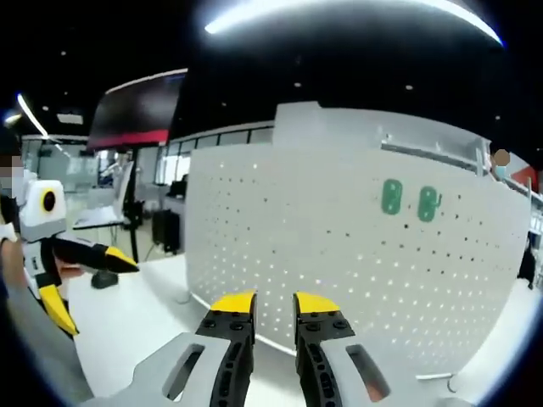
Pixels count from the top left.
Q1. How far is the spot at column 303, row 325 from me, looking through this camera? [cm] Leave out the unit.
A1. 6.9

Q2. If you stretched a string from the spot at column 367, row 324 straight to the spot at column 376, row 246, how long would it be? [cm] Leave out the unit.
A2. 12.4

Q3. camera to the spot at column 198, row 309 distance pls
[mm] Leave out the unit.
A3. 355

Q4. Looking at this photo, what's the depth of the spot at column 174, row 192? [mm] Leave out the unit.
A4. 2547

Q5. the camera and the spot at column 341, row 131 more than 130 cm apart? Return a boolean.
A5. true

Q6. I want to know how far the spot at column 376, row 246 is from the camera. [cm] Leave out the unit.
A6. 19.9

